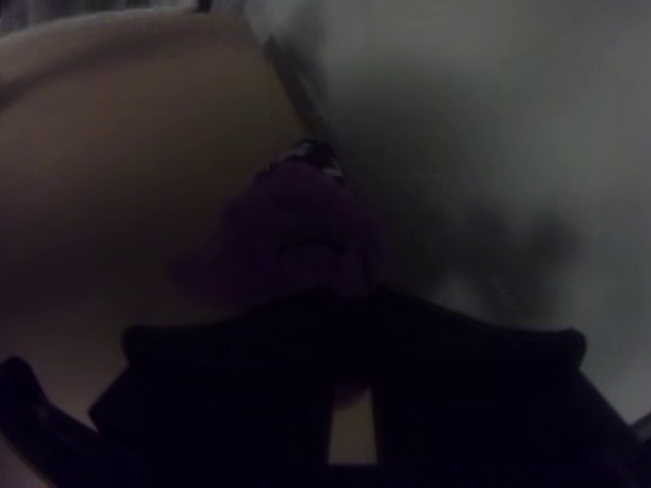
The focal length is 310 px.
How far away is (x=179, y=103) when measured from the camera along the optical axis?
0.393 metres

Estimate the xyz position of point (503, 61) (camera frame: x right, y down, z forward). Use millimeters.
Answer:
(221, -225, 293)

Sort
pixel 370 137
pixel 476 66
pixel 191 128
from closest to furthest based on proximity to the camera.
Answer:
pixel 476 66, pixel 191 128, pixel 370 137

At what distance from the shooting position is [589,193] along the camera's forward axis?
0.262 m

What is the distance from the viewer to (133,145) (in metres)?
0.335

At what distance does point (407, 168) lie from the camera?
48.8 cm

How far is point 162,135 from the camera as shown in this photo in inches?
14.22

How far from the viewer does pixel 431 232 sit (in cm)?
48.7

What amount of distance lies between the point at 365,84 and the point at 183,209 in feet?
1.247

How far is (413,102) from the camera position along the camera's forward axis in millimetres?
434

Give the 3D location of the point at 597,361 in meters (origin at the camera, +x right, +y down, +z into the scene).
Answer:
(0.371, 0.184, 0.288)

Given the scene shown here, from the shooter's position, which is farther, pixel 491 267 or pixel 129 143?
pixel 491 267

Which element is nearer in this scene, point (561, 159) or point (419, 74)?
point (561, 159)

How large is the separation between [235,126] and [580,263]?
0.513 meters

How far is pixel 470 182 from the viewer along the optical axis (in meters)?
0.400

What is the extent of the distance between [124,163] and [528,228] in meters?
0.527

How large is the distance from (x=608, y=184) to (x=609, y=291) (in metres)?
0.137

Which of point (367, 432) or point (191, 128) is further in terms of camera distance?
point (191, 128)

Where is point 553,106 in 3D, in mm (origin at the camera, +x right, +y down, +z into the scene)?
(266, -156, 264)

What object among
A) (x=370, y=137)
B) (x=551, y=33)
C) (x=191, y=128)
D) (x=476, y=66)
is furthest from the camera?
(x=370, y=137)

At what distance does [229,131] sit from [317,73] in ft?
0.976

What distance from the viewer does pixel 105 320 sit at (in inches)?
9.77

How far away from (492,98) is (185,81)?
1.513ft
